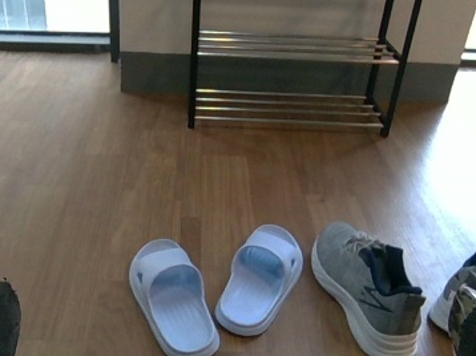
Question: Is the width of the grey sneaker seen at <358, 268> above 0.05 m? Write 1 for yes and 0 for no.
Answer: 1

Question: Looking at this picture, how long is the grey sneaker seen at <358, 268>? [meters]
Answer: 0.228

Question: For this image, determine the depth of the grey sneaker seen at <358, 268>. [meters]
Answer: 0.774

